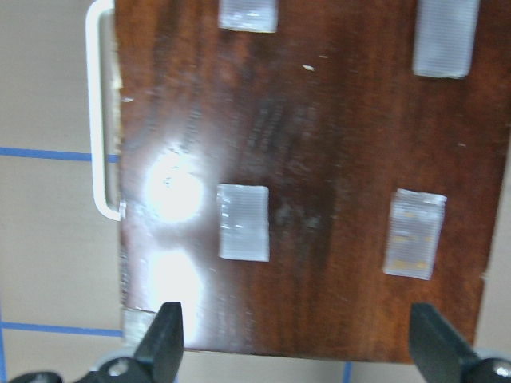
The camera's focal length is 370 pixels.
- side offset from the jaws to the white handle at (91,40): left: 15 cm
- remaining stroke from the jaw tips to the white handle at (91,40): 17 cm
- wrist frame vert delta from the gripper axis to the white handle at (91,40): up: 13 cm
